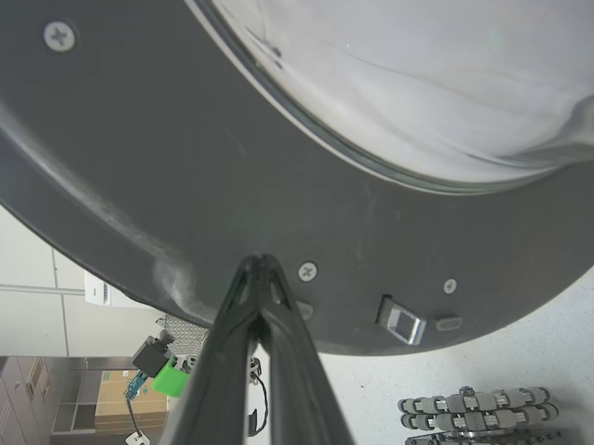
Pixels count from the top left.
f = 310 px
I want to know how far the point at (589, 345) is from the point at (566, 379). Answer in cm. Just the number. 5.3
What's the distance from my viewpoint to the point at (592, 353) in cm? Just the number. 40.0
depth from camera for the point at (566, 379)
Answer in cm. Just the number. 39.4
What's the depth of the point at (589, 345) in this frame in cm? Just the number. 40.5
How far is the point at (586, 392) from me, looking through this camera in cm? Just the number. 39.2
So how far is the point at (592, 353) from the point at (586, 392) in cm? Just the number. 4.7
